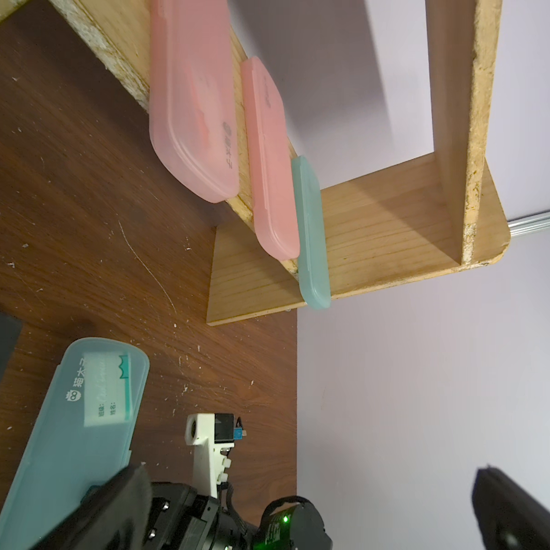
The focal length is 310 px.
Operator: How far left or right should I steer the arm to line up with the pink case at (x=193, y=127)? Report lengths in millimetres. Number only. Positive means right.
Robot: -87
Operator: From the gripper's perspective, how far above or below its aim is the pink case at (x=193, y=127)? Report lengths in millimetres. Number only. Use signs: + is down.
Robot: -91
Operator: How far must the jaws travel forward to reach the level of the pink case at (x=193, y=127)? Report lengths in millimetres. Number only.
Robot: 174
